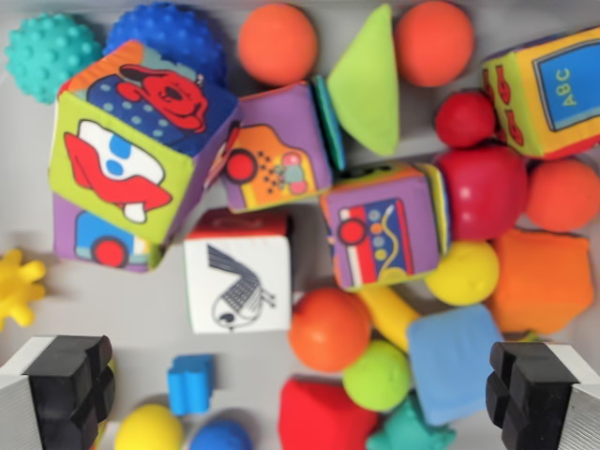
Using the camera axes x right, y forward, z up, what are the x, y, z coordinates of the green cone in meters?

[0.042, 0.325, 0.100]

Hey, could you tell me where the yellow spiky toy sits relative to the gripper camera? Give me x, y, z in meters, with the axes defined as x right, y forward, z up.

[-0.242, 0.401, -0.050]

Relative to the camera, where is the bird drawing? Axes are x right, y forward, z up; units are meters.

[-0.053, 0.361, -0.042]

